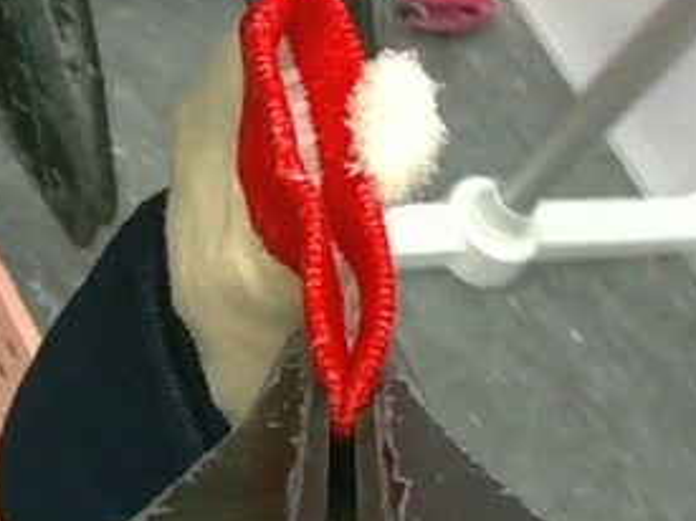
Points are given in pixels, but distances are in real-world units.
d(the spot at pixel (x=312, y=284), the spot at pixel (x=550, y=491)): 44 cm.
the spot at pixel (x=312, y=284) vs the spot at pixel (x=611, y=77) nearer camera: The spot at pixel (x=312, y=284).
nearer item, the spot at pixel (x=355, y=271) vs the spot at pixel (x=74, y=370): The spot at pixel (x=355, y=271).
greater camera distance (the spot at pixel (x=469, y=1), the spot at pixel (x=550, y=491)): The spot at pixel (x=469, y=1).
the spot at pixel (x=469, y=1) → the spot at pixel (x=355, y=271) length: 60 cm.
the spot at pixel (x=558, y=474) depth (from camera): 55 cm.
